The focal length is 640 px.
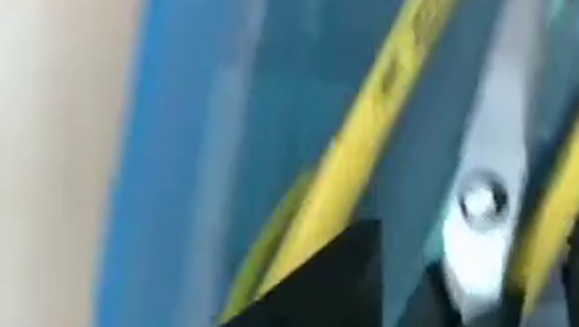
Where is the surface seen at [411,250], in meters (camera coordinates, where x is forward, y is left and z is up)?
(0.151, -0.029, -0.021)

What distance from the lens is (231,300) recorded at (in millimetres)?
159

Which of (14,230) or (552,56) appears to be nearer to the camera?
(552,56)

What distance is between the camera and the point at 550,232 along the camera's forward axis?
0.120 meters

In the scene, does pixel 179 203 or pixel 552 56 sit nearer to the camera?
pixel 552 56

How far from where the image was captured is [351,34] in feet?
0.505

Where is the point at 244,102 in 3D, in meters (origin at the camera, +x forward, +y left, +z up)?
(0.159, 0.010, 0.015)

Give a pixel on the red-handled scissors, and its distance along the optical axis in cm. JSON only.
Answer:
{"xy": [480, 203], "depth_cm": 11.8}

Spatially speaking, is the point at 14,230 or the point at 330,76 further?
the point at 14,230

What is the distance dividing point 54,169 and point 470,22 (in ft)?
0.363

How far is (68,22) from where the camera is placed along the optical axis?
0.567 feet

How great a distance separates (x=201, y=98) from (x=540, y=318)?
9.7cm

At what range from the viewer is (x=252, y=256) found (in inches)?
6.29

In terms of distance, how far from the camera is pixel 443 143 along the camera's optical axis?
14.8 centimetres

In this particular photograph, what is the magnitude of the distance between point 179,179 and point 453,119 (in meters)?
0.068

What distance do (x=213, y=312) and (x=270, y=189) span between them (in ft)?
0.108

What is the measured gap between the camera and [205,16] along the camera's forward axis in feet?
0.530

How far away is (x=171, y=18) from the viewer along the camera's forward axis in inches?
6.46
